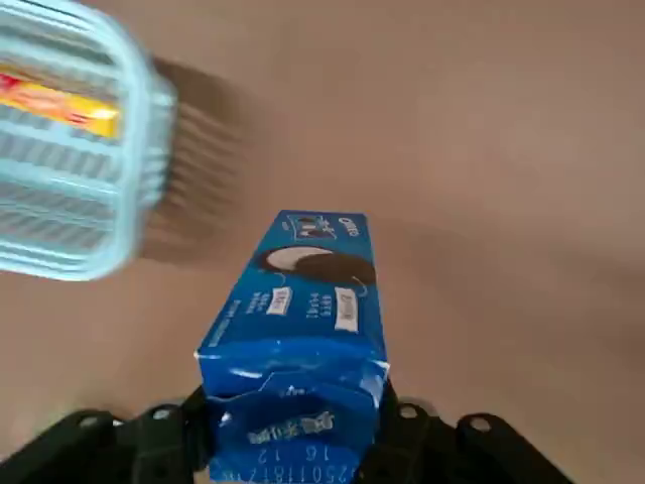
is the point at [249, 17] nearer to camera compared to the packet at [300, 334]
No
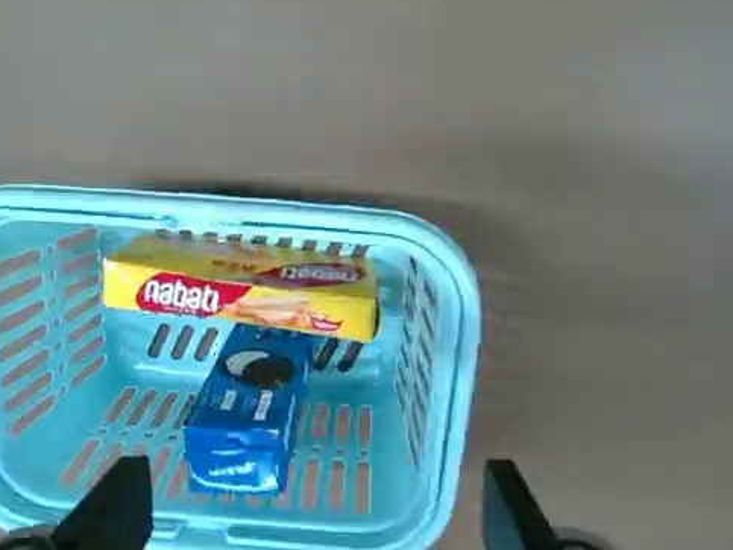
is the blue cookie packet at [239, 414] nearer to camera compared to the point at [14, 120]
Yes
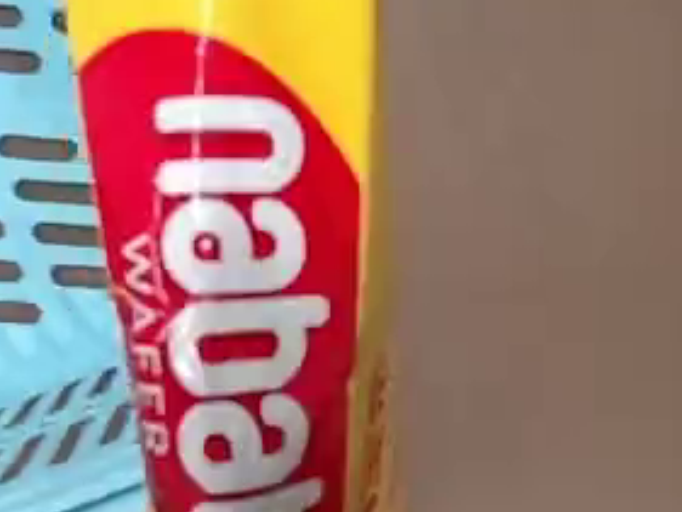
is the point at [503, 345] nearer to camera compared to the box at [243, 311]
No
